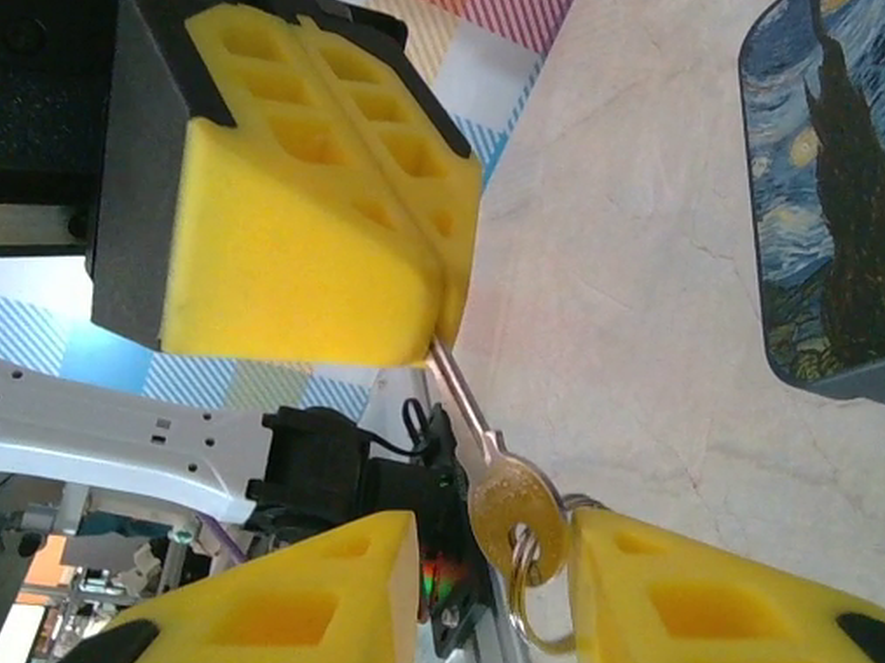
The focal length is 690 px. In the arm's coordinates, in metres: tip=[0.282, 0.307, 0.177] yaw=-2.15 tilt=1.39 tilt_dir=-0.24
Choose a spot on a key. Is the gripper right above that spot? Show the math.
Key: at (514, 494)
Spot straight below the gripper: right of the image
Gap right in the image ≈ 0.011 m (measured parallel to the ground, though from here the point appears left of the landing spot)
Gap up in the image ≈ 0.002 m
Image right, in the arm's axes = (cos(yaw), sin(yaw)) = (cos(-2.15), sin(-2.15)) = (-0.547, -0.837)
Image up, in the arm's axes = (-sin(yaw), cos(yaw)) = (0.837, -0.547)
Move = gap right * image right + gap up * image up = 0.011 * (-0.547, -0.837) + 0.002 * (0.837, -0.547) = (-0.004, -0.010) m
Goal = tip + move = (0.282, 0.307) + (-0.004, -0.010) = (0.278, 0.297) m
Length of the move = sqrt((-0.004)^2 + (-0.010)^2) = 0.011 m
Lined up (within 0.02 m)? 0.011 < 0.02, so yes
